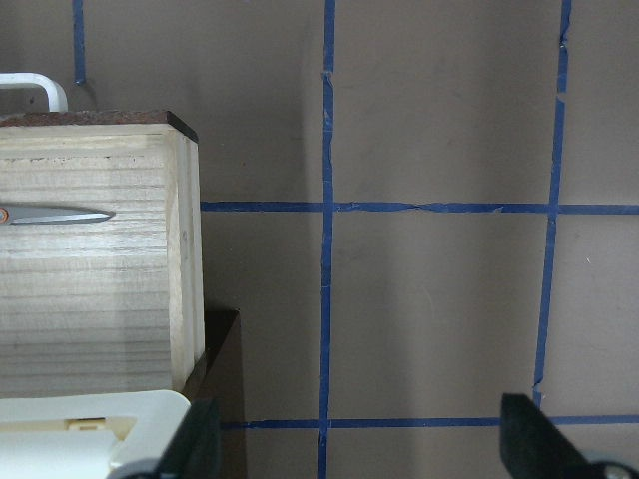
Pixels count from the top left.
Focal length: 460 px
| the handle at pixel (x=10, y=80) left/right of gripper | Left. |
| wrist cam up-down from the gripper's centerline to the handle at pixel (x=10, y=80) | 156 millimeters up. |
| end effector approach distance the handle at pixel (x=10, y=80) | 181 millimeters. |
